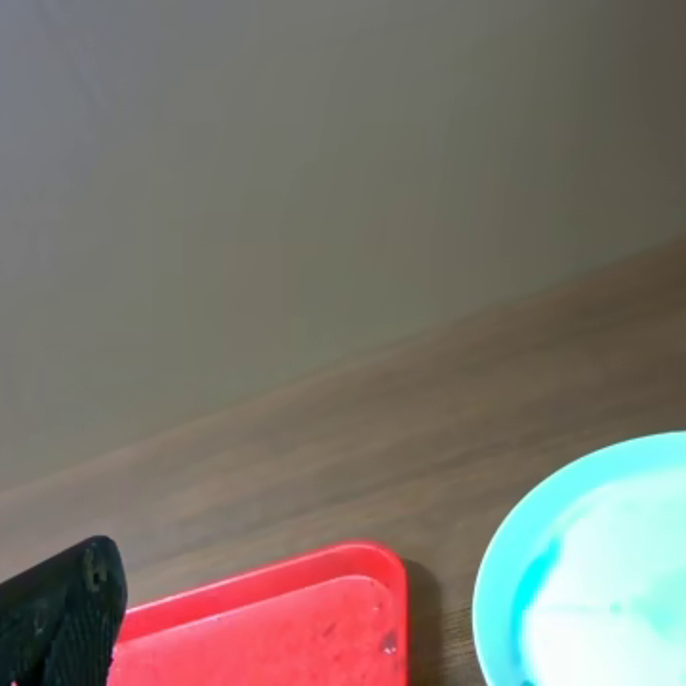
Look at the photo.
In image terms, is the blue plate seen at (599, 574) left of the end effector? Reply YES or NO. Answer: NO
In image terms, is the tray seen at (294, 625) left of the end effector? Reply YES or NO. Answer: YES
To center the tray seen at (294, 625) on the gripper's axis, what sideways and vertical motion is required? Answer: left 73 mm / down 219 mm
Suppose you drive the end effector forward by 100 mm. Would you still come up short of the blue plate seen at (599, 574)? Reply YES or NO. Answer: YES
